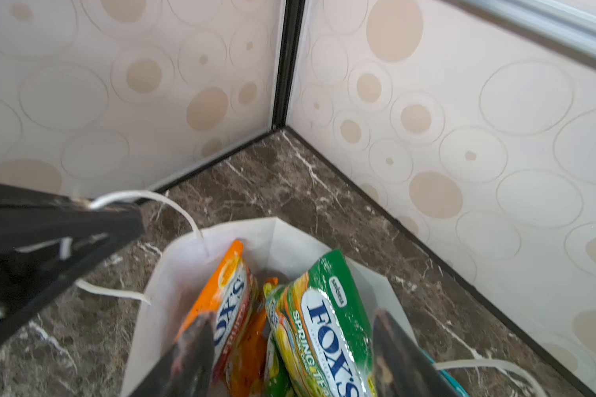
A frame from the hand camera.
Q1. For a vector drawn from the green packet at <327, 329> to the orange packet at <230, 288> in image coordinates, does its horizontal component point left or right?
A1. left

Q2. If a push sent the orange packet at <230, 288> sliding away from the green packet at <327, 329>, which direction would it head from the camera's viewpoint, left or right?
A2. left

